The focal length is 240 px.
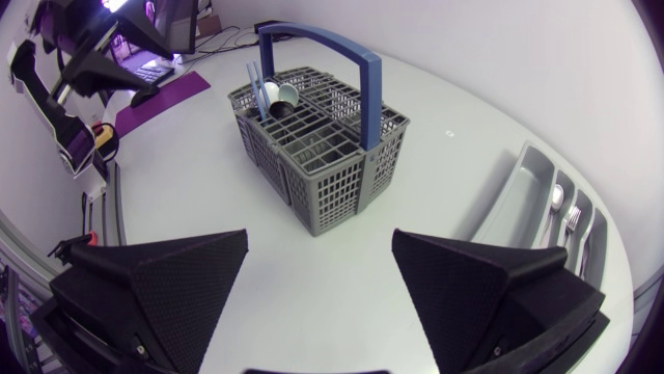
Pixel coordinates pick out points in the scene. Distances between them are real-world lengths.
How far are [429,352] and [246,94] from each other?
418 mm

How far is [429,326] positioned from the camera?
6.5 centimetres

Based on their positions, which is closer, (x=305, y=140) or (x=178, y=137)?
(x=305, y=140)

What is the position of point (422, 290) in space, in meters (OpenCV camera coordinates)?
(0.037, 0.042, 0.073)

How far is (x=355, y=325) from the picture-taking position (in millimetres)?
216

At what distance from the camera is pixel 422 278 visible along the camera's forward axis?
75 mm

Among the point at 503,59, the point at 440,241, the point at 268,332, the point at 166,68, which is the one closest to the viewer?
the point at 440,241

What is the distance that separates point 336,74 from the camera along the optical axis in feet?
2.06

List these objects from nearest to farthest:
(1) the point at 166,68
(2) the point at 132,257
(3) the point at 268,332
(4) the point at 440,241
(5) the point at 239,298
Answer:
(2) the point at 132,257 < (4) the point at 440,241 < (3) the point at 268,332 < (5) the point at 239,298 < (1) the point at 166,68

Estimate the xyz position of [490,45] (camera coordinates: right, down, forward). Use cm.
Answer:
(45.5, -35.2, 44.6)

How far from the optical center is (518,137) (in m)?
0.43

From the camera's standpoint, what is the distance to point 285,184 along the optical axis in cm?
28.6

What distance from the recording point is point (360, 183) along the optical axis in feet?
0.84

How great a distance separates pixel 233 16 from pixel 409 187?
6.327 feet

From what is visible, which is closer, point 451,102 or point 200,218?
point 200,218

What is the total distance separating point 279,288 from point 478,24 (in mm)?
742

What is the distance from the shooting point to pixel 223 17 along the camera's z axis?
165.7cm

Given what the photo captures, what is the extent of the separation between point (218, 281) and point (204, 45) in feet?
4.47

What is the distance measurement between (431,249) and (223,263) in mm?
74

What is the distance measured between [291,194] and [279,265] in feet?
0.29

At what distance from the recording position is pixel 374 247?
28.1 centimetres

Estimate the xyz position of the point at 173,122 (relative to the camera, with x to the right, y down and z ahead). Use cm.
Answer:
(-37.8, -13.5, 50.4)

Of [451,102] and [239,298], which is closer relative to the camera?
[239,298]
